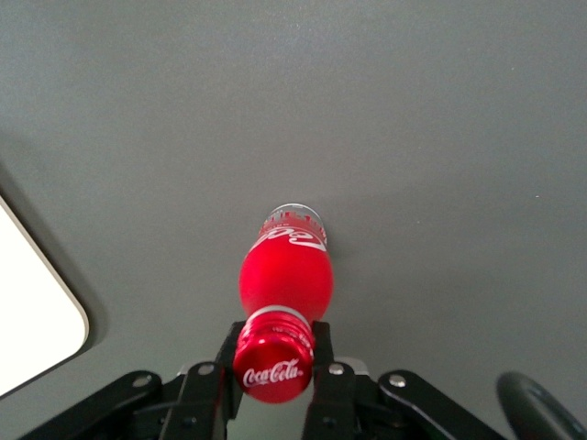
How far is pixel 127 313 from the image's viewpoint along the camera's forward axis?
0.329 m

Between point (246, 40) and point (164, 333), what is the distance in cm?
26.6

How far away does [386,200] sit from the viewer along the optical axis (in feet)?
0.947

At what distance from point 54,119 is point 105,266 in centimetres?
13.4

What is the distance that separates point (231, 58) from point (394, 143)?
14.5 centimetres

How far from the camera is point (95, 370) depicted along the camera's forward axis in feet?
1.130

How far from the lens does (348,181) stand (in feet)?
0.945

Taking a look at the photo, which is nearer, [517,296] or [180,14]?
[180,14]

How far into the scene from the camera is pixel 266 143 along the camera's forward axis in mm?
288

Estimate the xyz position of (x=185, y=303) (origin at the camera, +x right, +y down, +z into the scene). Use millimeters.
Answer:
(-102, 76, 322)

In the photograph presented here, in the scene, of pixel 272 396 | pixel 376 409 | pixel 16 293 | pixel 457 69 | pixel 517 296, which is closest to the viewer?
pixel 376 409

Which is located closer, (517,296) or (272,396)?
(272,396)

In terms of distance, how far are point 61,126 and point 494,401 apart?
1.482 feet

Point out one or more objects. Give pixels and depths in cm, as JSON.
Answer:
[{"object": "bottle", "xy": [286, 269], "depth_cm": 16.8}, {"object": "tray", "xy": [32, 307], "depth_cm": 33.2}]

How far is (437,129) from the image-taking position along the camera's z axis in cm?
27.5

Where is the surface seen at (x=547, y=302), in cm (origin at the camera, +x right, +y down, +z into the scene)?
(21.0, 7.0, 29.4)

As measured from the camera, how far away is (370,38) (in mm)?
266

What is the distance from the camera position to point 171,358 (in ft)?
1.098
